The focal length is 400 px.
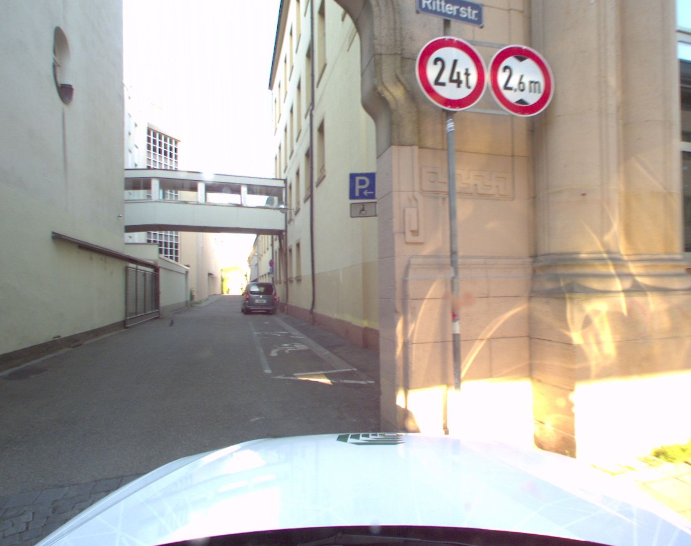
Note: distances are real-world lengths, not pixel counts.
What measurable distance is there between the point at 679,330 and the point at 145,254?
19764 mm

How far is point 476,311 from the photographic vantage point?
3446mm

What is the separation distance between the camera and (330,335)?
10.4m

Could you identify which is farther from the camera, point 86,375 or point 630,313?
point 86,375

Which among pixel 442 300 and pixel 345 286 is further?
pixel 345 286

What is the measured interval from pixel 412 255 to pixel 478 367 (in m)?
1.10

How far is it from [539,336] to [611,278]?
74 centimetres

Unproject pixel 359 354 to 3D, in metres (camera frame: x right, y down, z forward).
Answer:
(0.25, 1.44, 7.19)

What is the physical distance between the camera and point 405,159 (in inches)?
136

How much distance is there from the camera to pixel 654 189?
3496 millimetres

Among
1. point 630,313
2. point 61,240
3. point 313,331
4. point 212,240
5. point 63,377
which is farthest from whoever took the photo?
point 212,240

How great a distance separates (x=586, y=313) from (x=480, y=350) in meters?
0.89

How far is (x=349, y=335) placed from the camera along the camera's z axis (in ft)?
31.8

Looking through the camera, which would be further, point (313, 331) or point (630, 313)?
point (313, 331)

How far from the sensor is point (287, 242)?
71.3 feet

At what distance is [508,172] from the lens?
3.68 metres

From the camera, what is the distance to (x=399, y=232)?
341 centimetres

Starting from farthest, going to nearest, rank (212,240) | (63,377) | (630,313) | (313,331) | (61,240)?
(212,240) → (313,331) → (61,240) → (63,377) → (630,313)

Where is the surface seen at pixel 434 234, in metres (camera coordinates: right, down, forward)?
(0.77, -0.32, 3.46)

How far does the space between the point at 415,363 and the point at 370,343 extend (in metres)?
4.83

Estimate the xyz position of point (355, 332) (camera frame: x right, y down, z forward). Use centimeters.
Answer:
(21, 129, 885)

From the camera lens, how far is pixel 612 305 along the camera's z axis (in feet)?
10.5

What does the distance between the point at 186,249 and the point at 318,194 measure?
26.9m
